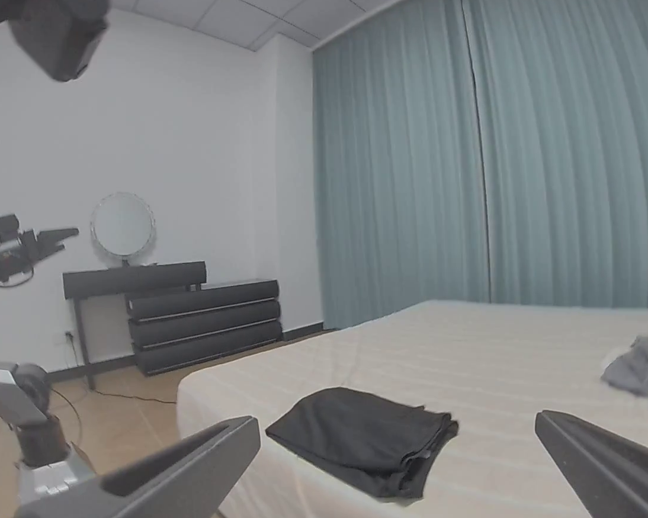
Operator: What's the camera depth reading for the spot at pixel (111, 194), in m? Round it.
Robot: 2.1 metres.
Operator: What's the camera depth reading for the spot at pixel (259, 68), in m? Round it.
Robot: 2.9 metres.
Operator: What's the camera depth reading for the spot at pixel (365, 71), in m? Round it.
Robot: 2.5 metres.
Operator: What's the camera depth reading for the spot at pixel (425, 308), in m? Round it.
Robot: 1.6 metres.
Operator: What's the camera depth reading for the spot at pixel (227, 302), in m? Round it.
Robot: 2.4 metres.
